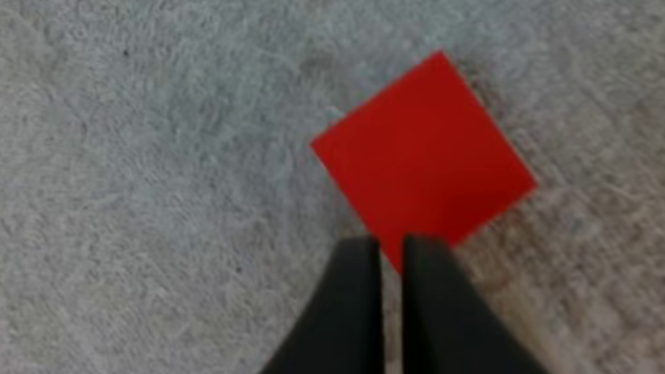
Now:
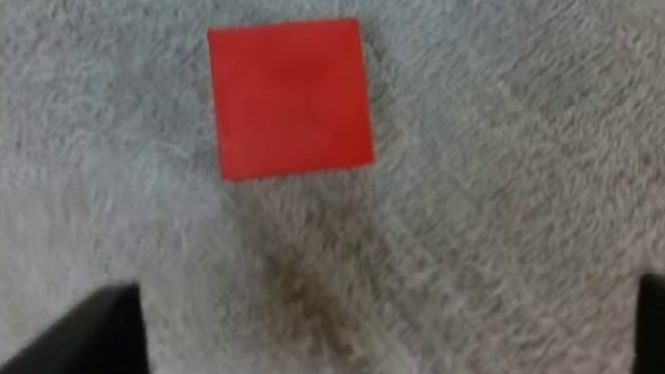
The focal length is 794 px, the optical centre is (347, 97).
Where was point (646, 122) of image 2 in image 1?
out of view
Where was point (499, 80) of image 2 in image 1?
out of view
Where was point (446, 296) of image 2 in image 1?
[577, 220]
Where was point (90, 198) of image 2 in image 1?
[196, 107]
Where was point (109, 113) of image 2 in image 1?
[215, 20]
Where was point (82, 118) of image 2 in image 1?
[189, 25]
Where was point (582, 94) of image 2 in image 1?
out of view
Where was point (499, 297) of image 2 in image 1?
[640, 223]
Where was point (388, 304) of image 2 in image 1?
[512, 226]
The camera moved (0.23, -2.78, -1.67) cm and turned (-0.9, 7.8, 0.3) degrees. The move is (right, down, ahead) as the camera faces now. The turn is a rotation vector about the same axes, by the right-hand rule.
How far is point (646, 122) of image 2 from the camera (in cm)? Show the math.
In image 1: out of view, so can't triangulate
Estimated depth ≈ 22.5 cm
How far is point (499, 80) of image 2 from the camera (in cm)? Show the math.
In image 1: out of view, so can't triangulate
Estimated depth ≈ 22.4 cm
